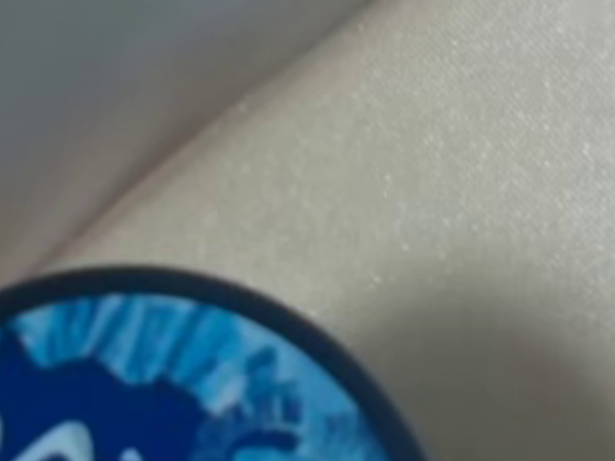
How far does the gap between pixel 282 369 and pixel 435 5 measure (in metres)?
0.120

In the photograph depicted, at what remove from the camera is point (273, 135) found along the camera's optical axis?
0.661 feet

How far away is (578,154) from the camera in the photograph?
196mm

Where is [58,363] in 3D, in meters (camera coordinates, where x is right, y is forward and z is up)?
(-0.018, 0.097, -0.010)

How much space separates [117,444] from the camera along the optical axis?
0.308 ft

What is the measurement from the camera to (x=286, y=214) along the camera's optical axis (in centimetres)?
19.7

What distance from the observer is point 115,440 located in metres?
0.094

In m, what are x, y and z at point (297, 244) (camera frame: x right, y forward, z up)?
(-0.001, 0.195, -0.002)

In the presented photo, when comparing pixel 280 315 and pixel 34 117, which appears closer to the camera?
pixel 280 315

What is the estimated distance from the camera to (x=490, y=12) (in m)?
0.205

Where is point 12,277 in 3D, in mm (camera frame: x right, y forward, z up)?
(-45, 199, -7)

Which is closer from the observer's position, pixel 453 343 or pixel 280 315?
pixel 280 315

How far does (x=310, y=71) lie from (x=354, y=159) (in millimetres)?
16

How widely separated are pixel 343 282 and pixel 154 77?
0.142 feet

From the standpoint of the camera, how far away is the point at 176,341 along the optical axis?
0.098 m

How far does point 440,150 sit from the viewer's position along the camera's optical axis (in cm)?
19.8

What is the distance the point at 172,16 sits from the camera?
7.88 inches

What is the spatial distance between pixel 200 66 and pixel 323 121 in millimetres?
21

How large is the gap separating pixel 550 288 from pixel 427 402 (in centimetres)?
2.4

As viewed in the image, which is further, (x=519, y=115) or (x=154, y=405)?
(x=519, y=115)

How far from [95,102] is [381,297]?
0.173 ft
